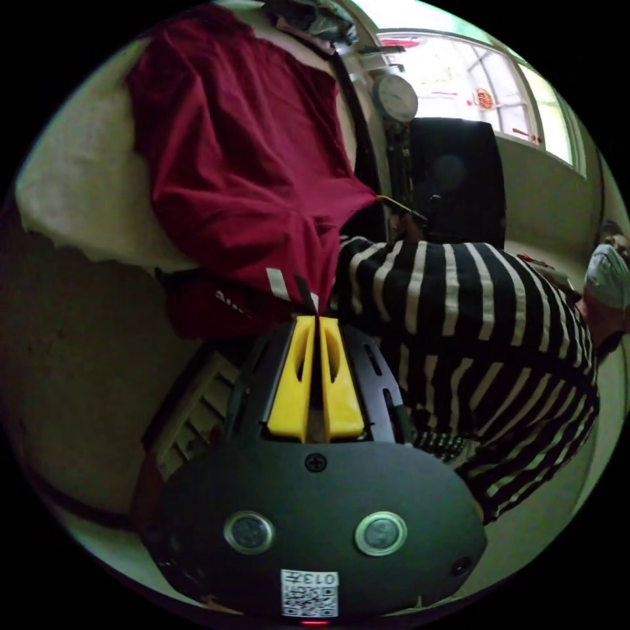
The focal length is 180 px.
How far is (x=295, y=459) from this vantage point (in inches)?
1.84

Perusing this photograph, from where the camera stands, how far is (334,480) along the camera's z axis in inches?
1.63

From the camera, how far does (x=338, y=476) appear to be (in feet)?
0.14

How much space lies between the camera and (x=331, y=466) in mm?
45

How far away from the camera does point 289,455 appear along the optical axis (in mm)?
48

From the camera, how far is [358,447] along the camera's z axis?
0.05 m
